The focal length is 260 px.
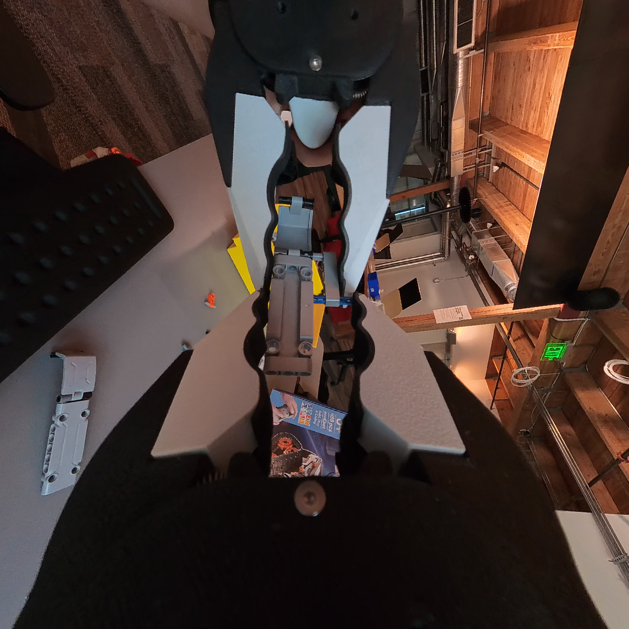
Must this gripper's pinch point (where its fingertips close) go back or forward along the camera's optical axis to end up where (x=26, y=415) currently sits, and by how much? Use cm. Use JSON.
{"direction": "forward", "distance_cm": 6.2}

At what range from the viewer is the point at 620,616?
2700 millimetres

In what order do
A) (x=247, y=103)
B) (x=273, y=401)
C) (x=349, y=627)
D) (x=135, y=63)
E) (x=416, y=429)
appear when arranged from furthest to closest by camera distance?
(x=135, y=63), (x=273, y=401), (x=247, y=103), (x=416, y=429), (x=349, y=627)

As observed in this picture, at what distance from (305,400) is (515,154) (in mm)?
5488

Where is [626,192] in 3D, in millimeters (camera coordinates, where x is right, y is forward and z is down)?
(2742, 2322, -1076)

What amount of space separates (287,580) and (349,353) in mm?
2730

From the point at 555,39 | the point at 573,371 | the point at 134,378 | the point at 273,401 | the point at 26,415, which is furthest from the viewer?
the point at 573,371

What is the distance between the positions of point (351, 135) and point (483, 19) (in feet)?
24.834

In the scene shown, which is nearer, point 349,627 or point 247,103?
point 349,627

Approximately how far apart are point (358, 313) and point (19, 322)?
262 mm

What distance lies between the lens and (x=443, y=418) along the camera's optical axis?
2.72 inches

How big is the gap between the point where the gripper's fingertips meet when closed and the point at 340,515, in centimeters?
11.6

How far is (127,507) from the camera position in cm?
5.2

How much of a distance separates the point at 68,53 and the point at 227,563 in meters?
1.646

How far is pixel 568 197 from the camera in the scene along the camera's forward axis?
2402mm

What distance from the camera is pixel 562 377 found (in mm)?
4079

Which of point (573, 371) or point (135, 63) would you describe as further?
point (573, 371)

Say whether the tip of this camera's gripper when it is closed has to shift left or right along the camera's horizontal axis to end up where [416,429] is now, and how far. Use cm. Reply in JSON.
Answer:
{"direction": "right", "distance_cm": 2.7}

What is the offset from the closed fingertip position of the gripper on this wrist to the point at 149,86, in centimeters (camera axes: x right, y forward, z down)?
(-82.6, 117.2, -113.1)

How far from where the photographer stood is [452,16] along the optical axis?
4.494 metres

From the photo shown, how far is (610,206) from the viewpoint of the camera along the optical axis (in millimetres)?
2407

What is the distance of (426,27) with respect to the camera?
192.78 inches

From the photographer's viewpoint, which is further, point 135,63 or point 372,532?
point 135,63

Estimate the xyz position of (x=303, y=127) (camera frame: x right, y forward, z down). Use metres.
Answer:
(-0.007, 0.153, -0.108)

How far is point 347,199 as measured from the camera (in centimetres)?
13.7

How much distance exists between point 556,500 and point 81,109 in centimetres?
747.6

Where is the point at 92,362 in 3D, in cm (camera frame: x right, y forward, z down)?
(-20.7, 24.6, 4.5)
